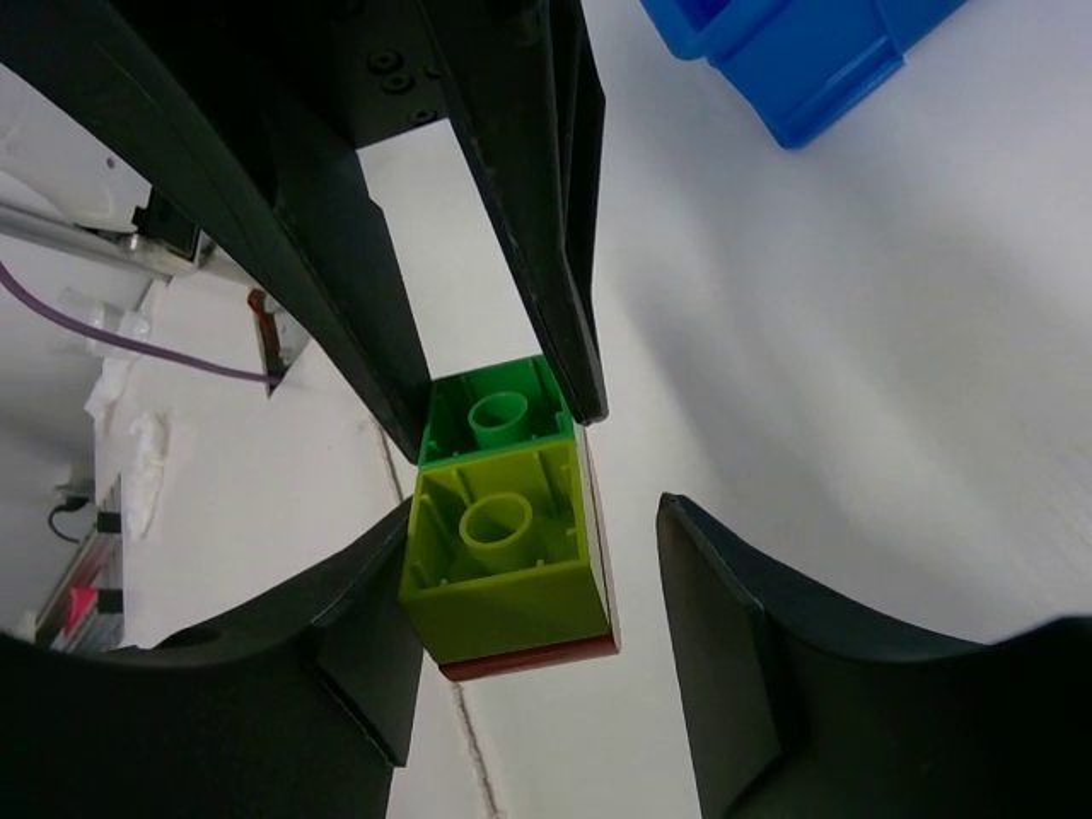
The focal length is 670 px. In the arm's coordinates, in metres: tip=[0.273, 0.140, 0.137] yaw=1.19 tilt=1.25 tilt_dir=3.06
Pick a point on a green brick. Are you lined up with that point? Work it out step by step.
Green brick: pixel (499, 579)
Spot straight below the gripper: (545, 515)
Offset right in the image ≈ 0.020 m (measured in the arm's xy plane; from this camera angle, the point appears left of the landing spot)
Offset up in the image ≈ -0.015 m
Image right, in the arm's axes = (cos(yaw), sin(yaw)) = (cos(1.19), sin(1.19)) = (0.372, 0.928)
Image up, in the arm's axes = (-sin(yaw), cos(yaw)) = (-0.928, 0.372)
Move = offset right × image right + offset up × image up = 0.020 × (0.372, 0.928) + (-0.015) × (-0.928, 0.372) = (0.021, 0.013) m
New position = tip + move = (0.273, 0.140) + (0.021, 0.013) = (0.294, 0.153) m
Distance to move = √(0.021² + 0.013²) = 0.025 m
Lined up (within 0.02 m)? 0.025 ≥ 0.02, so no
